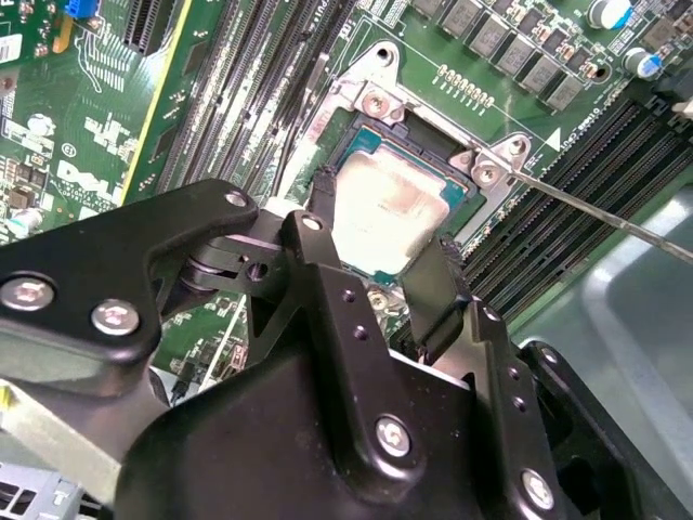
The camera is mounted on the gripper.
Query: Distance of the point at (38, 133) from the lens? (in centimeters)
Result: 15.4 cm
Query: Along the viewing direction, how far away is the point at (304, 337)? (in centimeters)
Result: 8.4 cm
Query: Answer this for the image: the point at (356, 311) closer to the camera than the point at (474, 60)?
Result: yes
Query: How far into the scene is the point at (607, 346), counting from the camera? (in centimeters)
Result: 15.9 cm
Query: How far is the point at (535, 278) from where the picture was taken? (in centimeters)
Result: 18.0 cm
